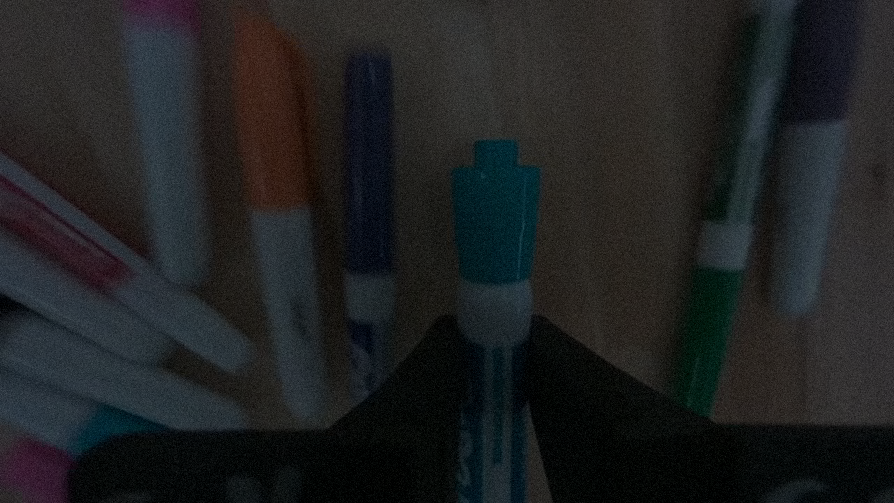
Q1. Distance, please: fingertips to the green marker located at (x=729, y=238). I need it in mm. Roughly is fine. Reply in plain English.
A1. The gap from the gripper tips to the green marker located at (x=729, y=238) is around 63 millimeters.

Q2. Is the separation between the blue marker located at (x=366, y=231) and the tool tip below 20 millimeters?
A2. no

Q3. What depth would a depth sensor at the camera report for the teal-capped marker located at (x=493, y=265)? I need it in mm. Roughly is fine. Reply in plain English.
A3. Measured from the camera, the teal-capped marker located at (x=493, y=265) is 89 millimeters away.

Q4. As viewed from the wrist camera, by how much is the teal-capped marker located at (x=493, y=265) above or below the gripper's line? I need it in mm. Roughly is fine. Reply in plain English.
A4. To line the gripper up with the teal-capped marker located at (x=493, y=265) in its own frame, it must move 22 millimeters up.

